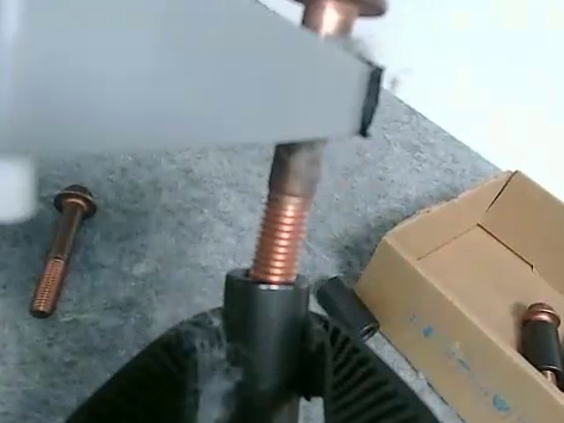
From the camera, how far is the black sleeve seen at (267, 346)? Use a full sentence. The picture puts the black sleeve seen at (267, 346) at a depth of 10.6 centimetres.
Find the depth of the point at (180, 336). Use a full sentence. The point at (180, 336) lies at roughly 10.5 centimetres from the camera.
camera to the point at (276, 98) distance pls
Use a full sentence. The distance between the lens and the point at (276, 98) is 8.8 centimetres.
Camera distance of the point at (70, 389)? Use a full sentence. The point at (70, 389) lies at roughly 21.9 centimetres from the camera.
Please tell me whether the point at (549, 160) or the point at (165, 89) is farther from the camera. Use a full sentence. Between the point at (549, 160) and the point at (165, 89), the more distant from the lens is the point at (549, 160).
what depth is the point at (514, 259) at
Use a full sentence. The z-distance from the camera to the point at (514, 259) is 37.8 centimetres.
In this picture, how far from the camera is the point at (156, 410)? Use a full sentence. The range from the camera to the point at (156, 410) is 8.9 centimetres.
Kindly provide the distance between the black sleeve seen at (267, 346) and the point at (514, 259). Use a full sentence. Measured in 3D, the distance from the black sleeve seen at (267, 346) to the point at (514, 259) is 31.9 centimetres.
